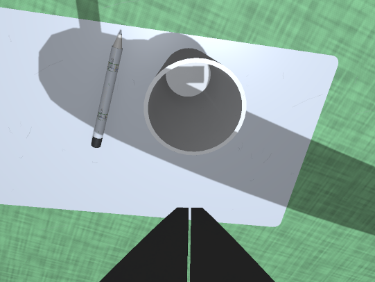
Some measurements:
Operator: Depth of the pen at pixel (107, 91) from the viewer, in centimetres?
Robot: 29.5
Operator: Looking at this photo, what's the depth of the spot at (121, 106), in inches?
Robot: 12.3
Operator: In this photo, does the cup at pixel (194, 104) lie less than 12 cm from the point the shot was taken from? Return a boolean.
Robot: False
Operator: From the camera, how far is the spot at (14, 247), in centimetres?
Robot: 39.3
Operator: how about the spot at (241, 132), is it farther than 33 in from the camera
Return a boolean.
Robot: False
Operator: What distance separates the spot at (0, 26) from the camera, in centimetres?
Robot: 27.3
